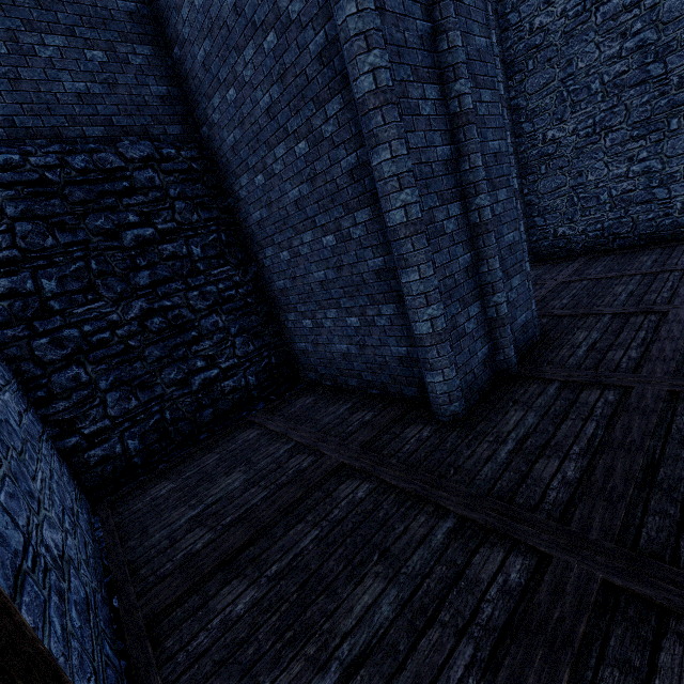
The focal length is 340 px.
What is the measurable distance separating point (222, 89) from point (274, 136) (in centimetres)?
168

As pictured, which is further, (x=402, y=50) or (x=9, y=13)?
(x=9, y=13)

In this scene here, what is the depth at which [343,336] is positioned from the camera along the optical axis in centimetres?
671

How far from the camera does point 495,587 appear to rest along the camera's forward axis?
2697 mm

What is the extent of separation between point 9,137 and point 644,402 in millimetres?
10300

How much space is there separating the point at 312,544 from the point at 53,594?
7.00 feet

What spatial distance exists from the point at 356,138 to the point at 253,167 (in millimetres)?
2804

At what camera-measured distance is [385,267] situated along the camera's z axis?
5254 mm

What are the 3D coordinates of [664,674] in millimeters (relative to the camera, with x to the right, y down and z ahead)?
(1869, 1931, 1983)

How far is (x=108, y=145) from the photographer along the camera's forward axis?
21.5 ft

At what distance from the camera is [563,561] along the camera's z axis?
2.70 metres

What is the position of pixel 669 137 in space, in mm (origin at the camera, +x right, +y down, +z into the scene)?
(9765, -6101, 10195)

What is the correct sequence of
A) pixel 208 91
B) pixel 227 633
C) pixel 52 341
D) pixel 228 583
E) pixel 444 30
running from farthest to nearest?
pixel 208 91
pixel 52 341
pixel 444 30
pixel 228 583
pixel 227 633

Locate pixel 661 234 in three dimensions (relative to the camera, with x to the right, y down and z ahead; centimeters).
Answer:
(1039, -350, 1114)

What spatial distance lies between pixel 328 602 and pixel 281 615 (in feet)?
1.41

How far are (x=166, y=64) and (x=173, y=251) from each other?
159 inches

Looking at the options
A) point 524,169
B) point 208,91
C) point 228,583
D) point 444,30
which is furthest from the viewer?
point 524,169

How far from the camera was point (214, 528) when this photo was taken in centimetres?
431

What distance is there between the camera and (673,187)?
1053 centimetres

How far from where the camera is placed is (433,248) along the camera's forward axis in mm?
4555

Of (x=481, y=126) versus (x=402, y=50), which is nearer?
(x=402, y=50)

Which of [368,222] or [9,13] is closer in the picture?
[368,222]

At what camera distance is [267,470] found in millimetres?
5191
